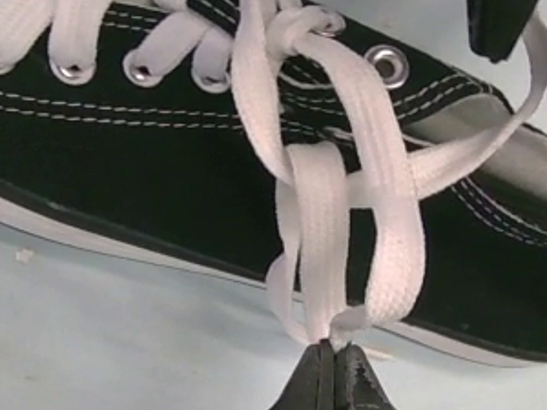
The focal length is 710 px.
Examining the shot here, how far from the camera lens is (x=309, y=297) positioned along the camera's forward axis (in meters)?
0.150

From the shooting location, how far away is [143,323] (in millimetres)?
205

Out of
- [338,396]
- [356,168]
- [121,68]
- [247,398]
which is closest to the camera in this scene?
[338,396]

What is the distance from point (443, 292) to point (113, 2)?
0.342 feet

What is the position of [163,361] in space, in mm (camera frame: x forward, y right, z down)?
(205, -31, 45)

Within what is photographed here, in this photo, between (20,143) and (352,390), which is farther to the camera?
(20,143)

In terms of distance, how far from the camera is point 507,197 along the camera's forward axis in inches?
6.75

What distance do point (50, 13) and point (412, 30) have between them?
4.45 inches

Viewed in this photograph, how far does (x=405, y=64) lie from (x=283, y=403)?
80 mm

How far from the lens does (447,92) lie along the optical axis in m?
0.153

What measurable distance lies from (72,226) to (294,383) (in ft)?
0.287

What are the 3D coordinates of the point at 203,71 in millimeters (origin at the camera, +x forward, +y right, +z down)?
(164, -15, -29)

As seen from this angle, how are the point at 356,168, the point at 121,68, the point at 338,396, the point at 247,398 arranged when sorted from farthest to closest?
the point at 247,398
the point at 121,68
the point at 356,168
the point at 338,396

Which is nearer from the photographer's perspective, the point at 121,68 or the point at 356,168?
the point at 356,168

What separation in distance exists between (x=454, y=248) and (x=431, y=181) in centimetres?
3.4

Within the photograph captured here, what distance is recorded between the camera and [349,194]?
146mm

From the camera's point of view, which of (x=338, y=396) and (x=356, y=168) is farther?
(x=356, y=168)

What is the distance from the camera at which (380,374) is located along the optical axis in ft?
0.695

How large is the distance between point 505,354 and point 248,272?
74 mm

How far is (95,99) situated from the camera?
0.174m

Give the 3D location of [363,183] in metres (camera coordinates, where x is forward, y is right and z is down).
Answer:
(0.143, 0.018, -0.004)

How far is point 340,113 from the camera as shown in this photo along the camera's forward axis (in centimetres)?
15.1

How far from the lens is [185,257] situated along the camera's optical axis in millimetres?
184
